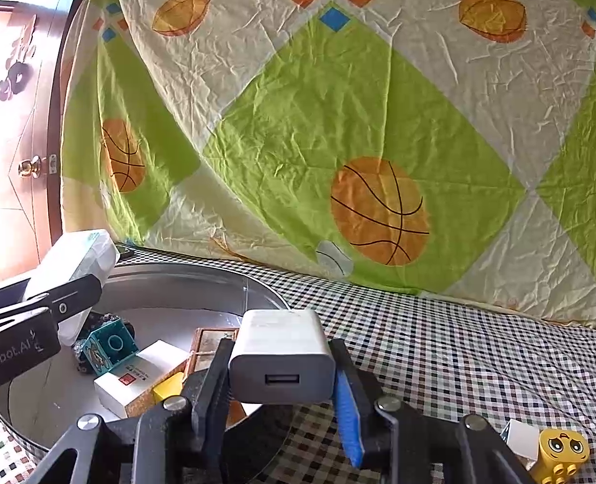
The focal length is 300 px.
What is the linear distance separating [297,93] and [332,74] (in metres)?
0.061

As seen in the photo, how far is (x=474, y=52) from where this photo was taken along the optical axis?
325 mm

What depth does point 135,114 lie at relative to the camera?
503 mm

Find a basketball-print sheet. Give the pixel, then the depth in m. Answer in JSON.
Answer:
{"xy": [373, 131], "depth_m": 0.400}

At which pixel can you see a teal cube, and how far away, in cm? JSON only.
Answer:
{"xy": [110, 348], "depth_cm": 18.3}

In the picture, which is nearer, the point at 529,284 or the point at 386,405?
the point at 386,405

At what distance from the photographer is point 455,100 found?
355 mm

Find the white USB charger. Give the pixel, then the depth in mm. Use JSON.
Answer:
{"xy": [281, 356], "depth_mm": 95}

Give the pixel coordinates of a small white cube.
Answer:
(522, 437)

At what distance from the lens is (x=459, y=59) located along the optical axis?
337mm

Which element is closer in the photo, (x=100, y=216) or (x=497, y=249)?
(x=497, y=249)

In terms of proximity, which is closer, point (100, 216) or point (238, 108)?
point (238, 108)

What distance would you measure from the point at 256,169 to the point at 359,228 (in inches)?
7.32

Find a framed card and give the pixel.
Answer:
(211, 341)

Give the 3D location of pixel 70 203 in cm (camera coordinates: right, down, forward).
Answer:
(-56.0, -11.3, 57.6)

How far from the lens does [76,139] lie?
1.778 ft

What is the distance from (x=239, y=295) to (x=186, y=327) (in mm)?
70

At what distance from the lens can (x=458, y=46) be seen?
0.331m

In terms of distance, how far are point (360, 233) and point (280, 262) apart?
0.156 m

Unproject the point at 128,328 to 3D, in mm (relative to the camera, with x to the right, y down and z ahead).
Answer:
(-164, 81, 245)

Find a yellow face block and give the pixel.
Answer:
[561, 457]

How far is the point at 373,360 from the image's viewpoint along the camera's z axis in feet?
0.945

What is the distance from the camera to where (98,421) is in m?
0.054
